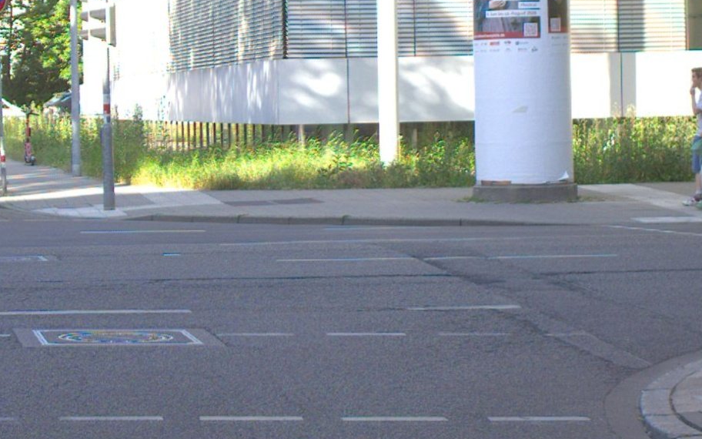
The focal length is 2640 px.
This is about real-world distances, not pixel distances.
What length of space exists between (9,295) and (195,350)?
412 cm

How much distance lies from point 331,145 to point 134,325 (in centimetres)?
2416

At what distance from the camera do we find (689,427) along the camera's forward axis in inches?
503

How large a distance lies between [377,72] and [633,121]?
691 centimetres

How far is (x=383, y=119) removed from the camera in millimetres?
47165

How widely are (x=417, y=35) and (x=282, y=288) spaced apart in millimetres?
22872

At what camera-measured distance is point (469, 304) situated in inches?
763

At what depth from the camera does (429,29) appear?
4738cm

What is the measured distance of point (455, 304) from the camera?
19321mm

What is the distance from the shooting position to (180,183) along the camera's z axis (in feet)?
139

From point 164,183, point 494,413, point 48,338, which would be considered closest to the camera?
point 494,413

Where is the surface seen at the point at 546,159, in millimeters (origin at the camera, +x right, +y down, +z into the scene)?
(2666, -808, 36338)

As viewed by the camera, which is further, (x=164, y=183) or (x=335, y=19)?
(x=335, y=19)

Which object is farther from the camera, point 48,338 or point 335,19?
point 335,19

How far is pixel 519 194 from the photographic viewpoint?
36414 mm

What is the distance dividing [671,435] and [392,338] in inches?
175

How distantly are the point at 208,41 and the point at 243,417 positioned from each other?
4980cm

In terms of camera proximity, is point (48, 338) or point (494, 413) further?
point (48, 338)

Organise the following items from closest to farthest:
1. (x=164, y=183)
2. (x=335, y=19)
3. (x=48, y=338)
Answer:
(x=48, y=338) → (x=164, y=183) → (x=335, y=19)

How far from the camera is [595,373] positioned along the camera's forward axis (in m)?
15.1

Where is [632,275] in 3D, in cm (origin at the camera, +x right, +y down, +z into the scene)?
(235, 46, 2226)

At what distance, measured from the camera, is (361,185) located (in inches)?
1591

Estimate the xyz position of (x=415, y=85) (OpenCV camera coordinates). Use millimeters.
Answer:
(1058, -2173, 43323)
